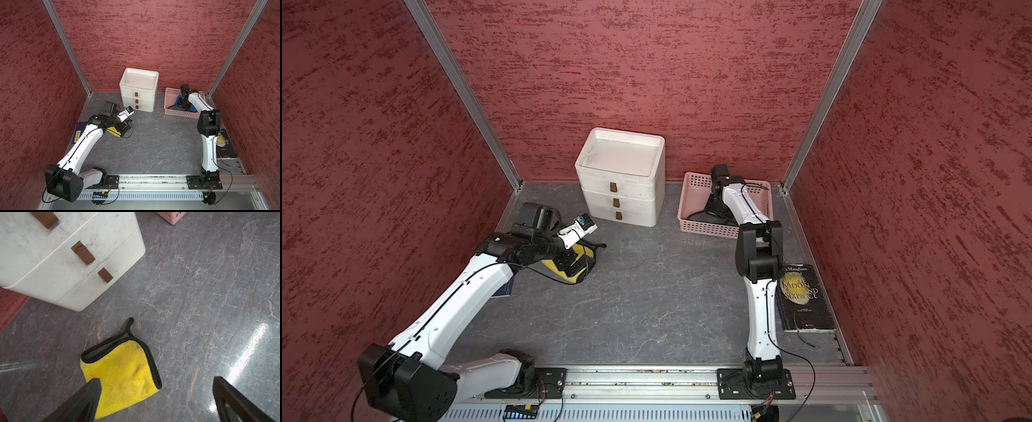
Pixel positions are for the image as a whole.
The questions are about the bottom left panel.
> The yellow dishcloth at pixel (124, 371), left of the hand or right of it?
Left
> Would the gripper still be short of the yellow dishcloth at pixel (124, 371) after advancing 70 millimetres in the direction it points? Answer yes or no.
Yes
